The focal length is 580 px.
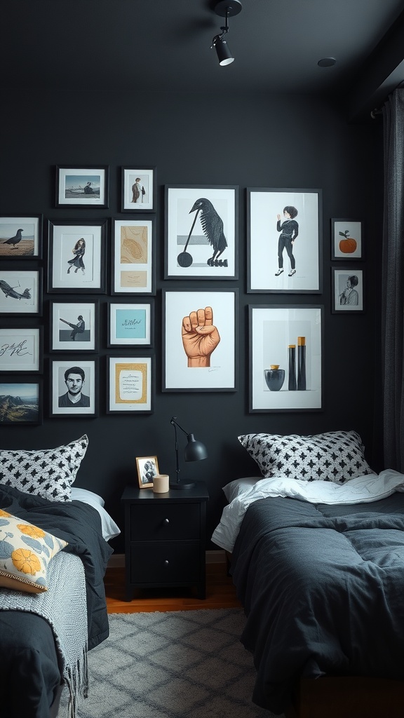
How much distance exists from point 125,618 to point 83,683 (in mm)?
775

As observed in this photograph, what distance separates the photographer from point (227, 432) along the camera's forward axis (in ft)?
11.9

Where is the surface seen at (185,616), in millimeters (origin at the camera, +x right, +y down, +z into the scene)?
(-83, 1293, 2914)

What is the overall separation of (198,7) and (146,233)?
1267 mm

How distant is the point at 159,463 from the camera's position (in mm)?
3584

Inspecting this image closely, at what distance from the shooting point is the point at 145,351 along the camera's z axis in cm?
360

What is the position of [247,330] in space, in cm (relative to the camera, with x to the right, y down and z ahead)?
(28, -18, 364)

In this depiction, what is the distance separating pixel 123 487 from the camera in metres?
3.57

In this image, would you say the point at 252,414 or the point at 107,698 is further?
the point at 252,414

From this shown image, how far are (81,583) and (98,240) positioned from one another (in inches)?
82.3

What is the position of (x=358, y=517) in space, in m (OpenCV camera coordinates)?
(0.67, 0.68, 2.48)

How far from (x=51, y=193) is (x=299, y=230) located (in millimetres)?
1565

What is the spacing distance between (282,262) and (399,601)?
2.31 meters

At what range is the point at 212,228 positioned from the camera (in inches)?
143

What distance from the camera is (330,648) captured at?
67.1 inches

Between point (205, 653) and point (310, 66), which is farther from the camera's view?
point (310, 66)

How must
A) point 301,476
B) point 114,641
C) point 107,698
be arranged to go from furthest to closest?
point 301,476
point 114,641
point 107,698

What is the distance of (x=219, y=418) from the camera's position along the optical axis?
3.62m

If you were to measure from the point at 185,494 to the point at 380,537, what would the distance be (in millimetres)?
1253

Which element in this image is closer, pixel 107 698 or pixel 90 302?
pixel 107 698

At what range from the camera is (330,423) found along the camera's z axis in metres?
3.69

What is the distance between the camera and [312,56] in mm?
3258

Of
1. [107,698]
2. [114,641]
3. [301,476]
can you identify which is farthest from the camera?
[301,476]
